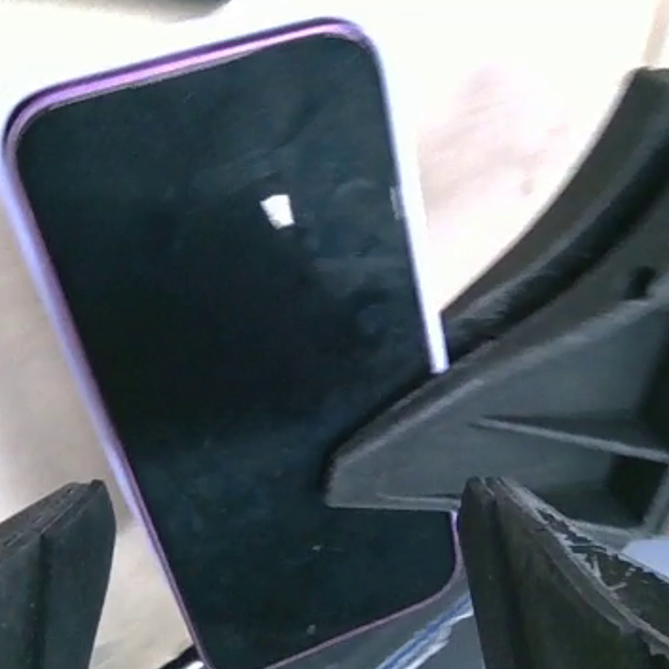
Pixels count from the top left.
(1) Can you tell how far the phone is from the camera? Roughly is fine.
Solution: 15 cm.
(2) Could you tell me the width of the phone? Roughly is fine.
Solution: 7 cm.
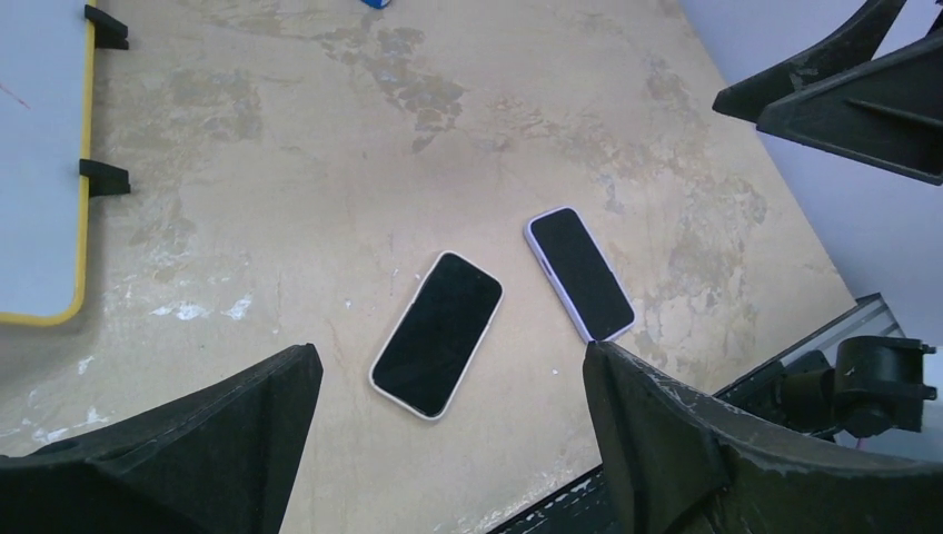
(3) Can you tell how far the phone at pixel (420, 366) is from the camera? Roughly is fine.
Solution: 42 cm.
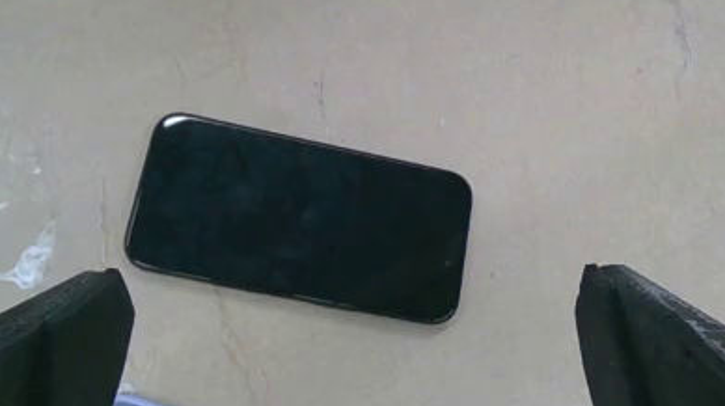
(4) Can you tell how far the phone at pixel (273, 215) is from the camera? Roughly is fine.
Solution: 35 cm.
